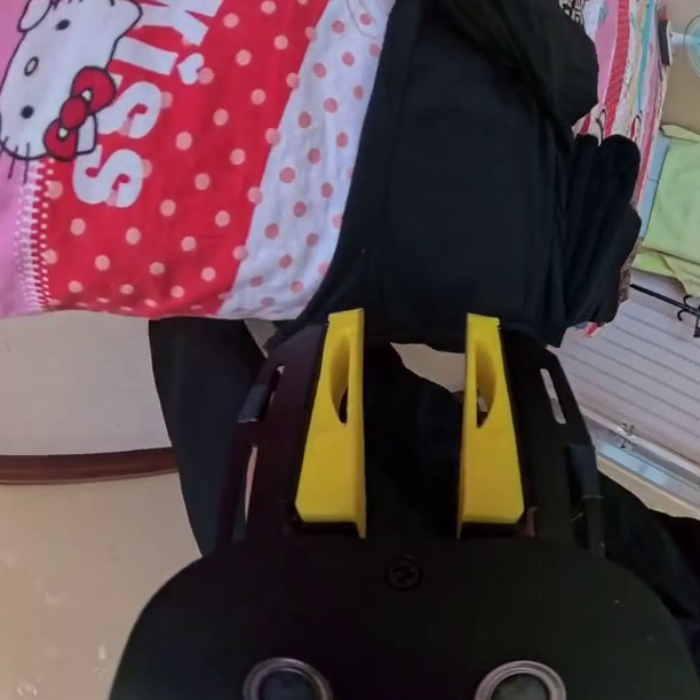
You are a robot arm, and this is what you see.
The distance between the lens and the point at [400, 62] is 134 mm.
Between the point at [278, 87] and the point at [671, 136], the nearer to the camera turns out to be the point at [278, 87].
Measured from the camera, the point at [414, 31] is 125 mm away.
Of the point at [144, 362] and the point at [188, 307], the one farther from the camera is the point at [144, 362].
The depth of the point at [313, 456] is 77 mm.
In the real scene, the point at [671, 136] and the point at [313, 456] are separated by 2405 mm, point to point.
Straight-line distance, the point at [400, 62] to the point at [188, 307]: 182 mm.
